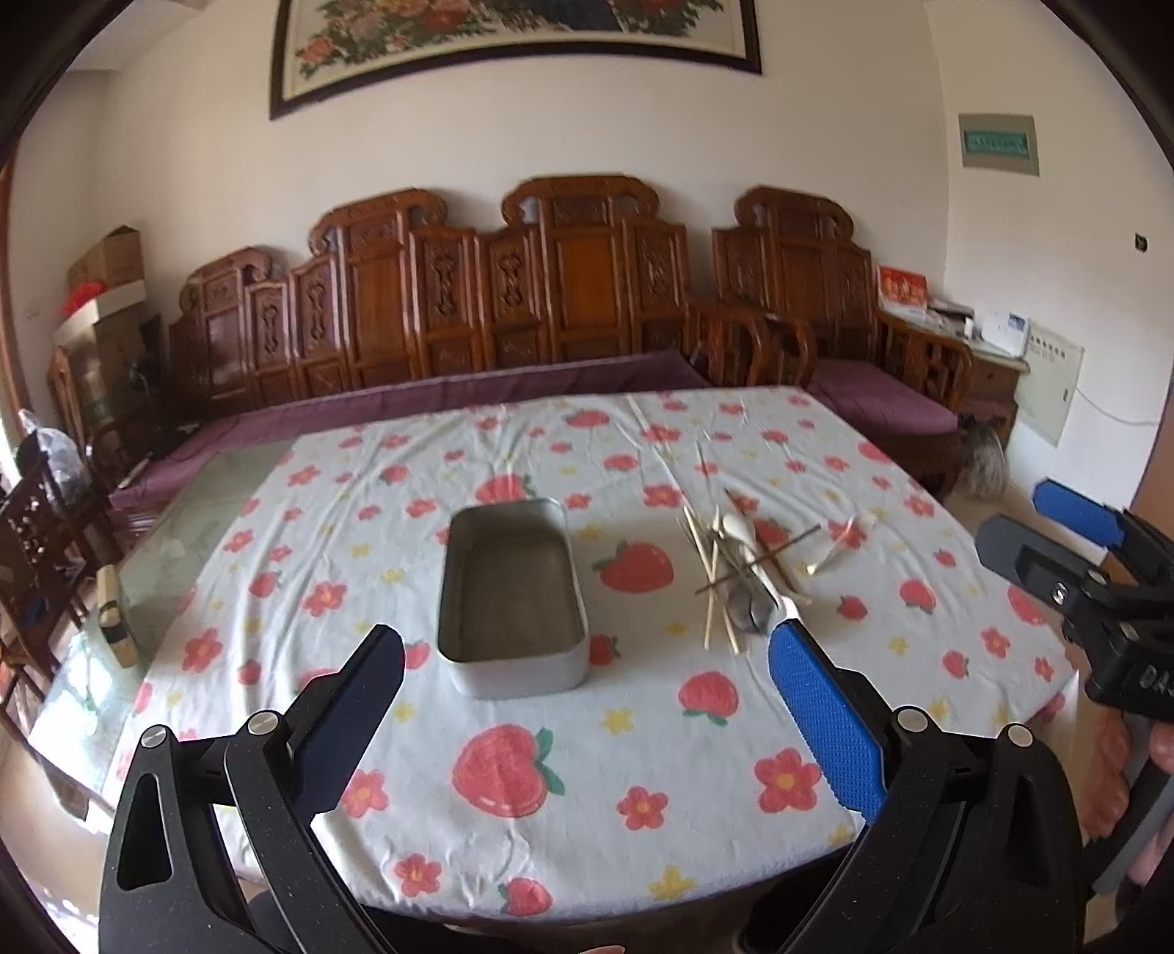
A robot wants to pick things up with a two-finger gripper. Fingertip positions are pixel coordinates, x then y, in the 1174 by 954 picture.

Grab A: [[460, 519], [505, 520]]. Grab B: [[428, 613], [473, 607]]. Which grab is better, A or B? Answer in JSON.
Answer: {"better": "B", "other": "finger_hits_object"}

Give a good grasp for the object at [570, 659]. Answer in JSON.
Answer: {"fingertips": [[434, 594], [470, 575]]}

